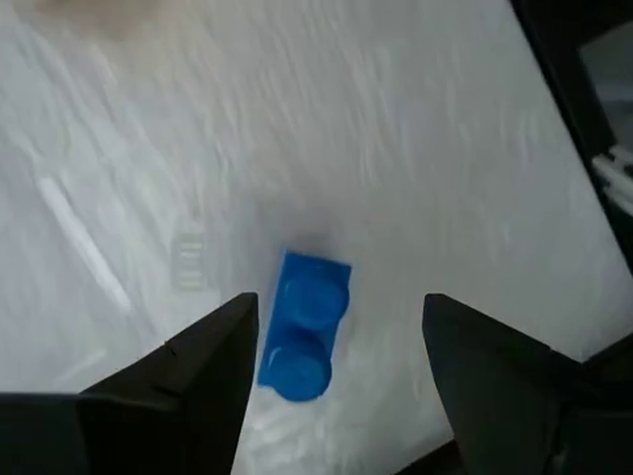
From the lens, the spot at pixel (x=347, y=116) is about 9.1 inches away.
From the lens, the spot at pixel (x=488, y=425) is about 3.0 inches away.
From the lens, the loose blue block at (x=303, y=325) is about 7.3 inches away.
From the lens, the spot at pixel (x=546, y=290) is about 10.1 inches away.
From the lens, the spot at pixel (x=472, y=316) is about 3.6 inches away.
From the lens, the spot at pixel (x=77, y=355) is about 8.5 inches away.
